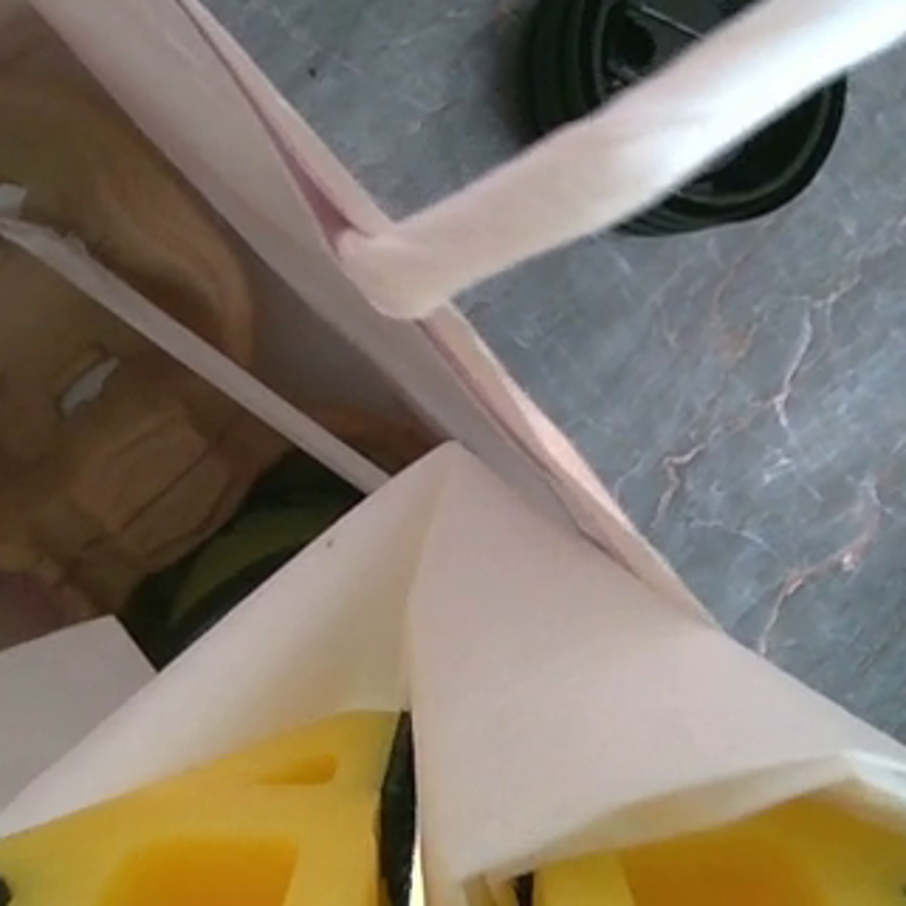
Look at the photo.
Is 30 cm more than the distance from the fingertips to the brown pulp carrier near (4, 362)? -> yes
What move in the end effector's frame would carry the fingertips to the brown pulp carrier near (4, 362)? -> 11.8 cm left, then 5.7 cm down, then 18.9 cm forward
